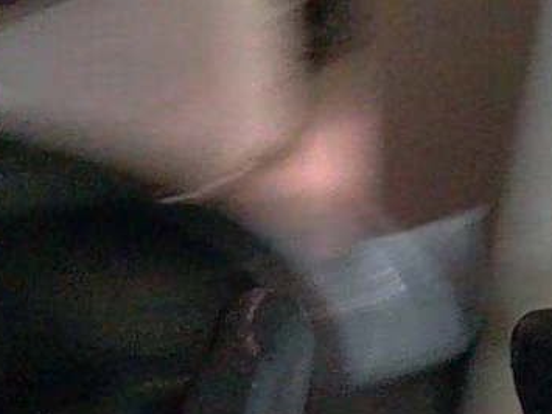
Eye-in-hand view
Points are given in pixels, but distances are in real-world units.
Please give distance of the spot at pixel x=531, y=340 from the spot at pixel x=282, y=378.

about 1.6 in

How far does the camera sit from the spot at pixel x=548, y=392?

about 3.3 in

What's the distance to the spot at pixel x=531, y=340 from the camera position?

about 3.6 in

